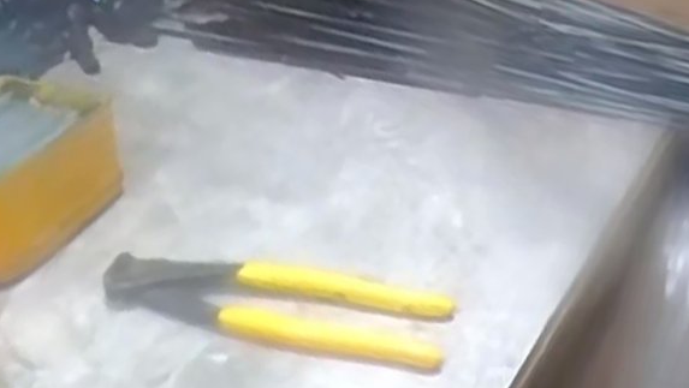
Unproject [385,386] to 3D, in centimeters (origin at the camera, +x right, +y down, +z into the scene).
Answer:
(1.8, 8.6, 42.8)

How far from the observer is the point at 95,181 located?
529mm

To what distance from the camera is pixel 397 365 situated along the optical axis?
433 millimetres

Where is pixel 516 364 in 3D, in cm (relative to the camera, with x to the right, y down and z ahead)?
(7.9, 7.9, 43.7)

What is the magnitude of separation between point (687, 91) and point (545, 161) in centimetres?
14.2

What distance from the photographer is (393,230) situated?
53.1 cm

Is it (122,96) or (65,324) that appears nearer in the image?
(65,324)

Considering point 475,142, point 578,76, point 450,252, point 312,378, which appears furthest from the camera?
point 578,76

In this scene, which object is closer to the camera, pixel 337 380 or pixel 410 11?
pixel 337 380

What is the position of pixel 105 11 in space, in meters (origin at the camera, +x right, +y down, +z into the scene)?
(-0.191, -0.147, 0.783)

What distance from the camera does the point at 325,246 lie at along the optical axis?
1.692 ft

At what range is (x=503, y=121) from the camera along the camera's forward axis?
2.157 feet

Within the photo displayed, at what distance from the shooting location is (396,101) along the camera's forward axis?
67.0 cm

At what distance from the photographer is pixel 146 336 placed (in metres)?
0.45

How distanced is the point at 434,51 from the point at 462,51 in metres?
0.02

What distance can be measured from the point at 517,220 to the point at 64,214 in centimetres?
24.8

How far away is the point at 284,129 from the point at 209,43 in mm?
149

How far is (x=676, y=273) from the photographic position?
751mm

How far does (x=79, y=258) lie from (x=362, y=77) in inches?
10.69

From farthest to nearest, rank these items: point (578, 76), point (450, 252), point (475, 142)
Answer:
point (578, 76), point (475, 142), point (450, 252)

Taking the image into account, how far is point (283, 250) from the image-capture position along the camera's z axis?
51.2cm

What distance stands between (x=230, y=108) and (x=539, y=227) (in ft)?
0.77

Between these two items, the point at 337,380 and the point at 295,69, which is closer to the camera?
the point at 337,380
